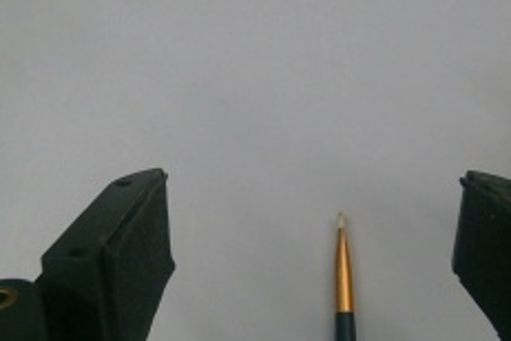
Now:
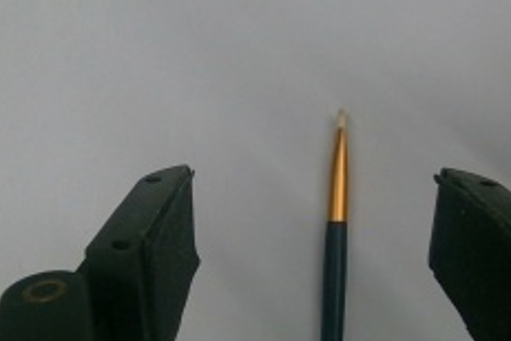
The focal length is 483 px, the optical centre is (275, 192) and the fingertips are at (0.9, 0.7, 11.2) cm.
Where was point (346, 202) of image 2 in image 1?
[351, 295]
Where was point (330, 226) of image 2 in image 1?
[338, 317]
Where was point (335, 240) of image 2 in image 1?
[344, 330]
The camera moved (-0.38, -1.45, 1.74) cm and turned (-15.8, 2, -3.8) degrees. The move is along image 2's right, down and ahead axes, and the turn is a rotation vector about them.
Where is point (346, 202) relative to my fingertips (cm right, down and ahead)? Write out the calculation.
Match in image 1: (351, 295)
Lens distortion: small
With the camera's turn undone = (351, 295) rotated by (15.8, -2, 3.8) degrees = (330, 164)
Parallax in y = 164 - 202 = -38 px
Pixels from centre = 164 - 192 = -28 px
Depth = (focal length · move down - pixels from centre · move ahead) / parallax = (483 · (-1.45) - (-28) · 1.74) / (-38) = (-700.35 - (-48.72)) / (-38) = -651.63 / (-38) = 17.1 cm
Right of the camera = (x - centre x) · depth / focal length = (346 - 275) · 17.1 / 483 = 2.5 cm
Down from the camera = (y - centre y) · depth / focal length = (202 - 192) · 17.1 / 483 = 0.4 cm
From the fingertips = (right, down, depth) - fingertips = (2.5, 0.4, 17.1) - (0.9, 0.7, 11.2) = (1.6, -0.3, 5.9) cm
Is that point where the fingertips would close? no
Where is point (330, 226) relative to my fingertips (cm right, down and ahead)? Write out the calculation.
Match in image 1: (338, 317)
Lens distortion: small
With the camera's turn undone = (338, 317) rotated by (15.8, -2, 3.8) degrees = (315, 184)
Parallax in y = 184 - 226 = -42 px
Pixels from centre = 184 - 192 = -8 px
Depth = (focal length · move down - pixels from centre · move ahead) / parallax = (483 · (-1.45) - (-8) · 1.74) / (-42) = (-700.35 - (-13.92)) / (-42) = -686.43 / (-42) = 16.3 cm
Right of the camera = (x - centre x) · depth / focal length = (330 - 275) · 16.3 / 483 = 1.9 cm
Down from the camera = (y - centre y) · depth / focal length = (226 - 192) · 16.3 / 483 = 1.1 cm
From the fingertips = (right, down, depth) - fingertips = (1.9, 1.1, 16.3) - (0.9, 0.7, 11.2) = (1.0, 0.4, 5.1) cm
Is that point where the fingertips would close? no
